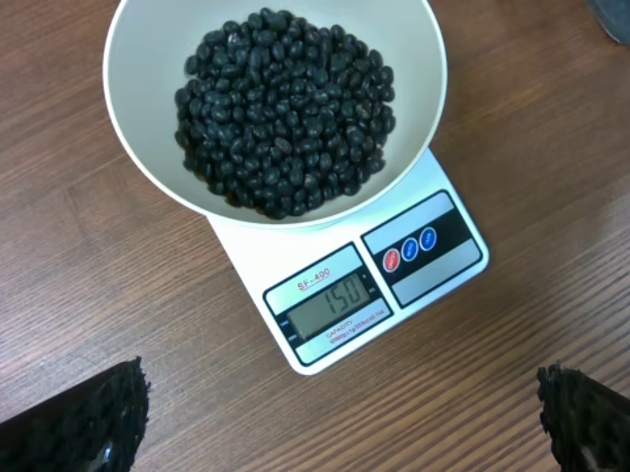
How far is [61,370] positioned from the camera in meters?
0.289

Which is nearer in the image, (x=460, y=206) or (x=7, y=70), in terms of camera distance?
(x=460, y=206)

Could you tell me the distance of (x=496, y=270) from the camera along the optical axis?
11.60 inches

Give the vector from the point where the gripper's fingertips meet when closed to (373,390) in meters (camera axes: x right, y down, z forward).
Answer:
(0.032, 0.070, 0.189)

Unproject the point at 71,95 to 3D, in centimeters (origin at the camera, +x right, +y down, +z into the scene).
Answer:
(-17.3, -10.1, 32.0)

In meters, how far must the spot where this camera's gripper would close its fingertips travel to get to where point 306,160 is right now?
0.175

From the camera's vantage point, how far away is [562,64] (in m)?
0.321

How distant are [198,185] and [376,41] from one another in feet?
0.459

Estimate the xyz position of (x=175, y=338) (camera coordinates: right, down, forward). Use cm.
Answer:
(-9.2, 6.8, 29.1)

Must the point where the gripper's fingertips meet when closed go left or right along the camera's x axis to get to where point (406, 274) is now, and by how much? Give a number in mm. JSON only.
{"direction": "right", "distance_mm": 53}

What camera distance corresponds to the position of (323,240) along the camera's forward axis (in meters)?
0.277

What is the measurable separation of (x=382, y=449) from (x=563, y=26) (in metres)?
0.352

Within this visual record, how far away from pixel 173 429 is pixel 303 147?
0.198 meters

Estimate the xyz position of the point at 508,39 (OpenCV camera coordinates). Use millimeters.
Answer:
(154, -156, 324)

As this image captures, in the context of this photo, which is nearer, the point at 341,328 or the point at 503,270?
the point at 341,328

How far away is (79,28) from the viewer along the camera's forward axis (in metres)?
0.329

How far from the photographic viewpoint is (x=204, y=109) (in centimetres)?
25.4

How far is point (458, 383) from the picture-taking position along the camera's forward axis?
0.283 m

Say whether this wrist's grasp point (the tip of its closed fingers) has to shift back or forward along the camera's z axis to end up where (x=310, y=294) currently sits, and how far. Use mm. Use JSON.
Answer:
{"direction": "forward", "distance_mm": 179}

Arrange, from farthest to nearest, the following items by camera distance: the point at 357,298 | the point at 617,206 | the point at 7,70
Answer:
1. the point at 7,70
2. the point at 617,206
3. the point at 357,298

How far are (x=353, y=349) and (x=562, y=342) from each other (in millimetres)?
151

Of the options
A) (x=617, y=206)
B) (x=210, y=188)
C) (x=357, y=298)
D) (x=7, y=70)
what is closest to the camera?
(x=210, y=188)

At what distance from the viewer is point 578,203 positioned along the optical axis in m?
0.302

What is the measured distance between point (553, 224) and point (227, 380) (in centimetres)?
25.6

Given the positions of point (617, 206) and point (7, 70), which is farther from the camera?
point (7, 70)

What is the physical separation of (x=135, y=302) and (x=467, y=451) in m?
0.244

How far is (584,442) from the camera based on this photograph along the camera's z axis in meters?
0.079
